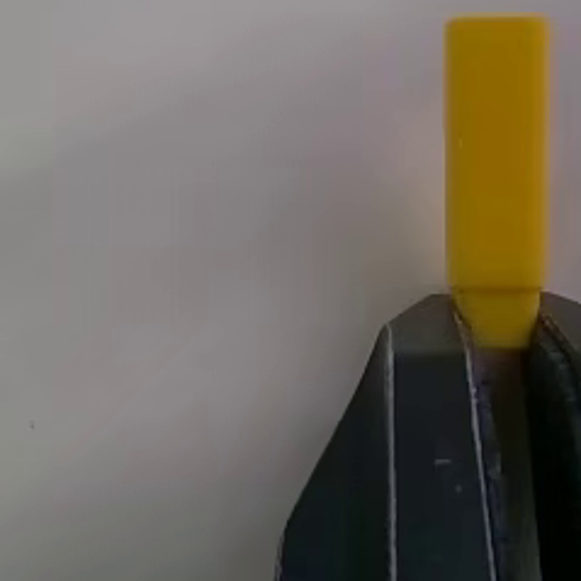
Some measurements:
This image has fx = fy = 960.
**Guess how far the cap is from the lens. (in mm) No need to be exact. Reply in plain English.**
90 mm from the camera.

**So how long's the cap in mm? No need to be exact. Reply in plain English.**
Approximately 31 mm.

